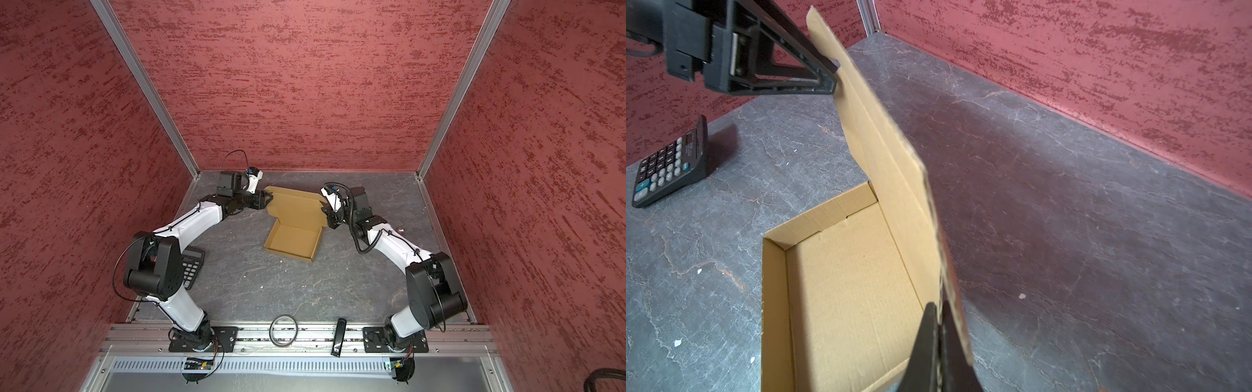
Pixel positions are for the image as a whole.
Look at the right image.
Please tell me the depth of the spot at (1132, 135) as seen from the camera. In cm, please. I'd say 35.0 centimetres.
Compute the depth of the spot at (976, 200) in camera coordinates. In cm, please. It's about 31.4 centimetres away.
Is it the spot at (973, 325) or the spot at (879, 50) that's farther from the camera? The farther one is the spot at (879, 50).
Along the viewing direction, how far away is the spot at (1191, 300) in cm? Roughly 22.7 centimetres from the viewpoint.
